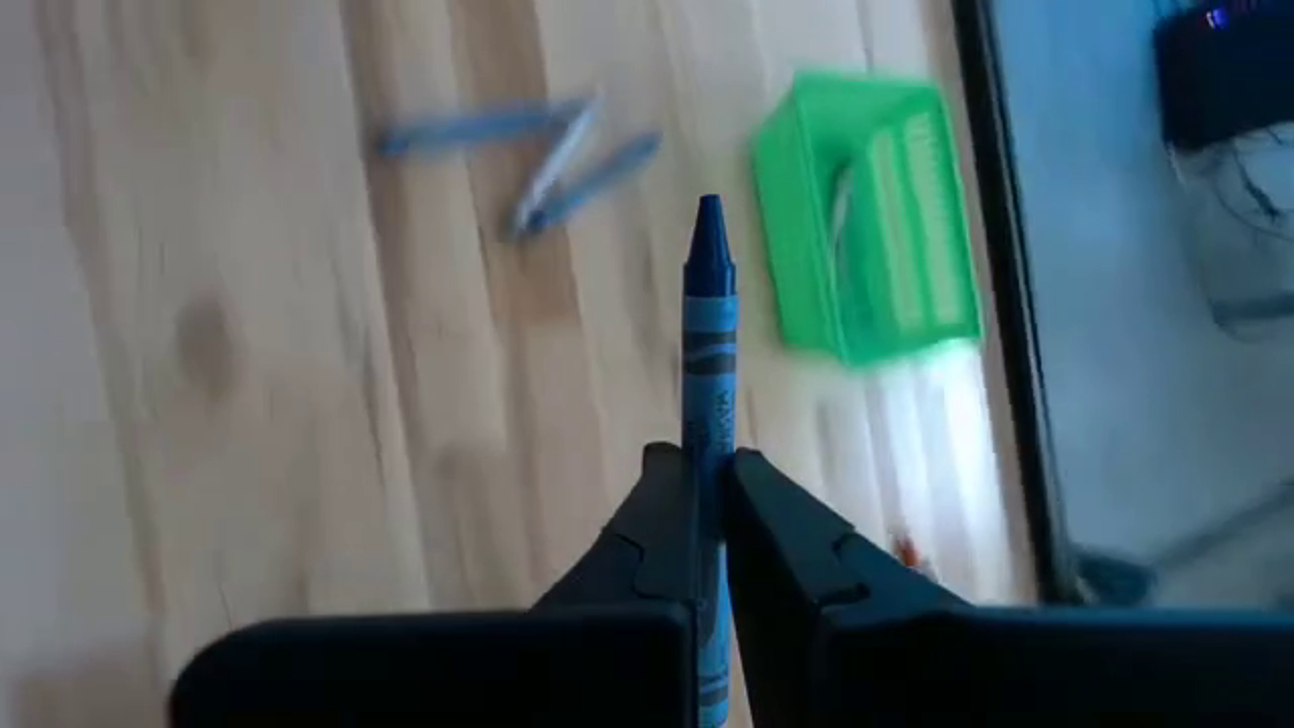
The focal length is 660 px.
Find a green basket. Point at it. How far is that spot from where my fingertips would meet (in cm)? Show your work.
Where the fingertips would meet: at (723, 475), depth: about 10.9 cm
Green basket: at (874, 274), depth: about 41.1 cm
Forward = object depth - fingertip depth = 41.1 - 10.9 = 30.2 cm
Right of the fingertips: about 12.3 cm
Down from the fingertips: about -7.4 cm
Straight-line distance = sqrt(forward^2 + right^2 + down^2) = sqrt(30.2^2 + 12.3^2 + (-7.4)^2) = 33.4 cm
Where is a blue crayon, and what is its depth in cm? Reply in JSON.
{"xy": [712, 306], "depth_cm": 9.4}
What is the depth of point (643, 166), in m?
0.341
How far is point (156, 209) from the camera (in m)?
0.240
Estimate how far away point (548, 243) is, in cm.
31.3
